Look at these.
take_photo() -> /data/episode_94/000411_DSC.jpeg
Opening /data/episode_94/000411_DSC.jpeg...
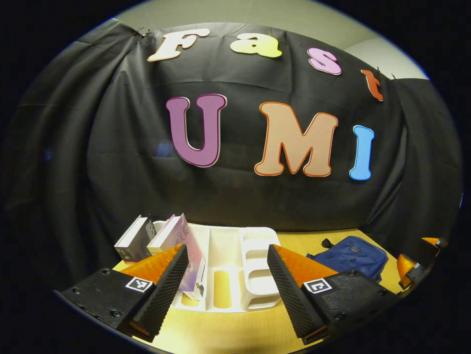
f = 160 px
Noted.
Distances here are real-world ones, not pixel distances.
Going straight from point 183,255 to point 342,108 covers sixty-nine centimetres.
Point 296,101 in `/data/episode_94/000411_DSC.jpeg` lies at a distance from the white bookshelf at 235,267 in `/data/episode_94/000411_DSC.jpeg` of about sixty-four centimetres.
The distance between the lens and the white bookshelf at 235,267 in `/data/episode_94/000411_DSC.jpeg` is forty-one centimetres.
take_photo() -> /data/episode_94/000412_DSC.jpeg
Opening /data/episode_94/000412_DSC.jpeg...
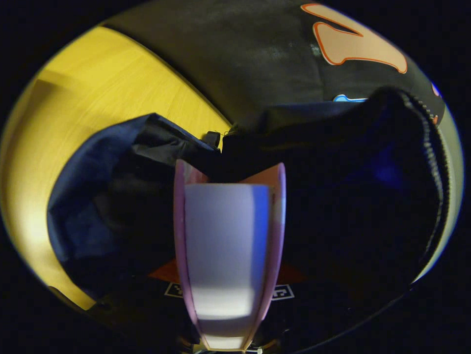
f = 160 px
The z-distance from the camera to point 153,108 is twenty-one centimetres.
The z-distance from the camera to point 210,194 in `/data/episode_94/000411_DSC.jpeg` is sixty centimetres.
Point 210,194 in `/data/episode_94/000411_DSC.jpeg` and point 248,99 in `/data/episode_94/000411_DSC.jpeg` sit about forty-one centimetres from each other.
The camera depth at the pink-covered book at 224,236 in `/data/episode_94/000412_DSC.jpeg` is five centimetres.
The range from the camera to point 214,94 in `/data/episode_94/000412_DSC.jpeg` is thirty-four centimetres.
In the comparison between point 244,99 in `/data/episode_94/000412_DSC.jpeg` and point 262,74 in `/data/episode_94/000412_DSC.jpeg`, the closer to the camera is point 262,74 in `/data/episode_94/000412_DSC.jpeg`.
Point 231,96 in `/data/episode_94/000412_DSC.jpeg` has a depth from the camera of thirty-four centimetres.
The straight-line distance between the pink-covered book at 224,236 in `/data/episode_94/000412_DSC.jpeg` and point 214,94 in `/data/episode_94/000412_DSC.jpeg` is thirty-nine centimetres.
